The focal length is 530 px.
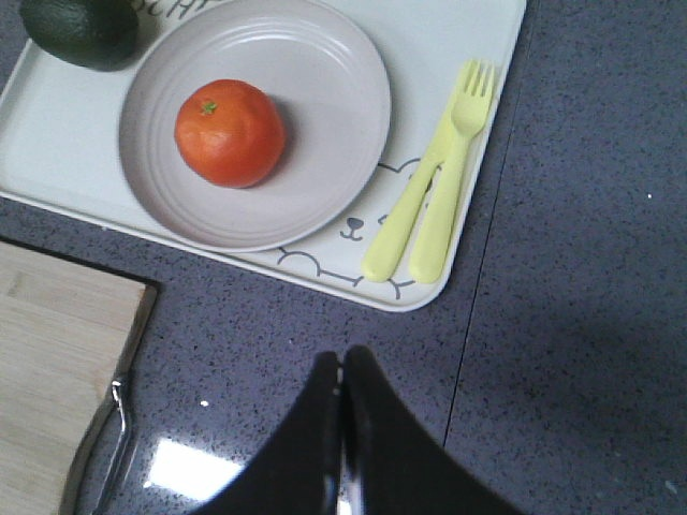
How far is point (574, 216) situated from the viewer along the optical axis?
34.9cm

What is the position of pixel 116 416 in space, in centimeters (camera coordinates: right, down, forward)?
(-14.9, 11.4, 35.4)

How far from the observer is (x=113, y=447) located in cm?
34.9

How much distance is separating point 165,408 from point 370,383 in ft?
0.976

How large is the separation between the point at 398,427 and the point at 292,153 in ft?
1.061

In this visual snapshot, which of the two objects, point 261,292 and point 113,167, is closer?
point 261,292

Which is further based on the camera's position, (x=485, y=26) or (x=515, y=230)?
(x=485, y=26)

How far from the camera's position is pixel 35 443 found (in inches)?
13.56

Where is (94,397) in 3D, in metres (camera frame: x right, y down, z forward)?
(-0.159, 0.099, 0.346)

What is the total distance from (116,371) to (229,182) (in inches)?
5.69

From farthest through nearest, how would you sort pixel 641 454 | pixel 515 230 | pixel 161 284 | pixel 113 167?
pixel 113 167, pixel 161 284, pixel 515 230, pixel 641 454

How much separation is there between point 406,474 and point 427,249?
281 mm

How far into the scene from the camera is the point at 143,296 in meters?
0.361

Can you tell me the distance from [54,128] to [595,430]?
17.46 inches

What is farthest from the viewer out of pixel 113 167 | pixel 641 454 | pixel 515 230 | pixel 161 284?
pixel 113 167

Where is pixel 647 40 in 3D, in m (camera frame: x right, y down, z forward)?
(0.217, -0.144, 0.376)

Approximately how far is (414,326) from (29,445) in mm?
261

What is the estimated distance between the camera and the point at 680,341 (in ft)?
1.045

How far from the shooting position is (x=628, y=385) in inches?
12.44

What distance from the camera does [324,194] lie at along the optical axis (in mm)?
374

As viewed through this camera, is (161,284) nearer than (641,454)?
No

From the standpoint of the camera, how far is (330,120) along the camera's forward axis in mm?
390

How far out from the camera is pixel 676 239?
0.335m
